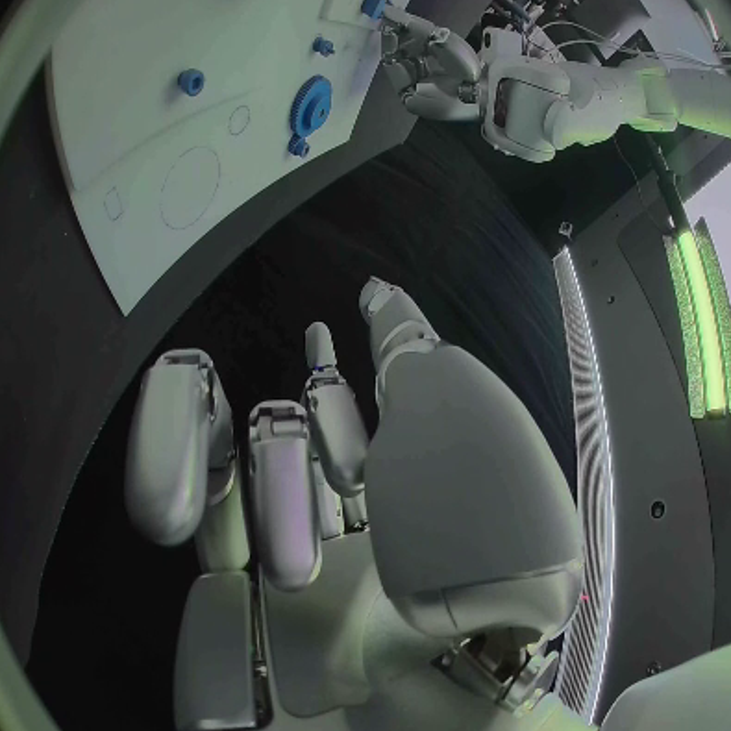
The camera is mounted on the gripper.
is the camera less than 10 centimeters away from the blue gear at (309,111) no
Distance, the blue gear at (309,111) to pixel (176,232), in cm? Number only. 16.8
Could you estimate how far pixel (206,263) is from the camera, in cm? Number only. 25.7
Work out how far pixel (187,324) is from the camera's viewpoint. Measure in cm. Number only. 26.5
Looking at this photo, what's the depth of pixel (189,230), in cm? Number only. 19.5
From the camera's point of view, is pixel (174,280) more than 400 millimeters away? no
